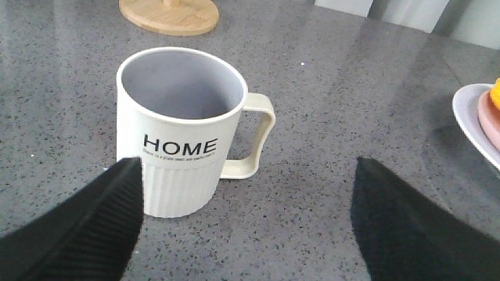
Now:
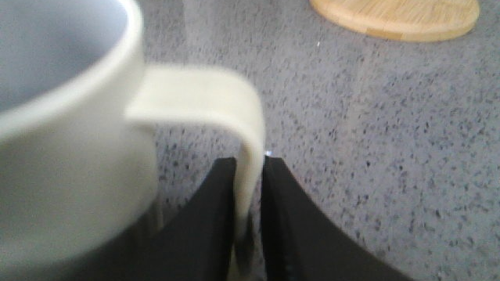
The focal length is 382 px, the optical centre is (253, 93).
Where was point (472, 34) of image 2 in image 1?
[203, 35]
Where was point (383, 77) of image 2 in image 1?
[134, 49]
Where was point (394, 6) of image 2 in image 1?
[163, 13]
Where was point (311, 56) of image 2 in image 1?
[99, 34]
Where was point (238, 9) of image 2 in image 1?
[67, 2]
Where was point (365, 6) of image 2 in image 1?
[145, 11]
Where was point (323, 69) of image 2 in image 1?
[102, 42]
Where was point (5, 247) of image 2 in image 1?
out of view
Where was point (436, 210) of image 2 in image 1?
hidden
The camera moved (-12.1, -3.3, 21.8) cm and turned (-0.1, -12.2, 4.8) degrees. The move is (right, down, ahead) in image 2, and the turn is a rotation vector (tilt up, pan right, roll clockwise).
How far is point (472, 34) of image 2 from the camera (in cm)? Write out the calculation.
In image 1: (203, 35)
Lens distortion: small
Corrected for the turn = (203, 35) rotated by (0.1, 12.2, -4.8) degrees = (280, 36)
Disparity in x = 280 - 472 = -192 px
Pixels from centre = 280 - 253 = 27 px
Depth = (focal length × move right - pixels from centre × move ahead) / disparity = (382 × (-12.1) - 27 × 21.8) / (-192) = (-4622.2 - 588.6) / (-192) = -5210.8 / (-192) = 27.1 cm
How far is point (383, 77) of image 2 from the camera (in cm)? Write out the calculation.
In image 1: (134, 49)
Lens distortion: small
Corrected for the turn = (134, 49) rotated by (0.1, 12.2, -4.8) degrees = (216, 57)
Disparity in x = 216 - 383 = -167 px
Pixels from centre = 216 - 253 = -37 px
Depth = (focal length × move right - pixels from centre × move ahead) / disparity = (382 × (-12.1) - (-37) × 21.8) / (-167) = (-4622.2 - (-806.6)) / (-167) = -3815.6 / (-167) = 22.8 cm
